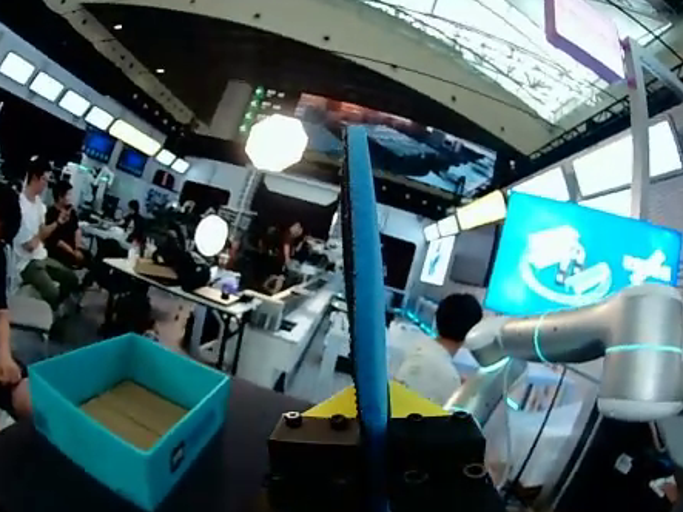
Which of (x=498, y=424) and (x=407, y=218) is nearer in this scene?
(x=498, y=424)

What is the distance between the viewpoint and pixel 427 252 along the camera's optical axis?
6.801 metres

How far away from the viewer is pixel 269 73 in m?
5.516

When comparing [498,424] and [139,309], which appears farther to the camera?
[139,309]

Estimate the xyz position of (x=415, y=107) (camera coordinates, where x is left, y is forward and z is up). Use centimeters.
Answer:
(-135.5, 566.0, 285.2)

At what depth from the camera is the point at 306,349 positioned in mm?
3176

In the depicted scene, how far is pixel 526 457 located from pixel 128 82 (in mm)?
7984

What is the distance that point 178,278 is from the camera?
79.63 inches

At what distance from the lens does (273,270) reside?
16.872ft

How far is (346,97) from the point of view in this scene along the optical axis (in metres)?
5.888

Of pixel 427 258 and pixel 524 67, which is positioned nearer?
pixel 524 67

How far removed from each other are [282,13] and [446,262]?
565.7cm

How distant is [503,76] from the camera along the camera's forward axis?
4.425 meters

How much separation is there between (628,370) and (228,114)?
6.956 metres

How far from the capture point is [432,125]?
5810 mm

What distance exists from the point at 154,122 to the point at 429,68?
5.643m

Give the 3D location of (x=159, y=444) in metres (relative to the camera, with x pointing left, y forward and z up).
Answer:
(0.276, 0.366, -0.272)

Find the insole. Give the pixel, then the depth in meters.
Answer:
(367, 344), 0.082 meters
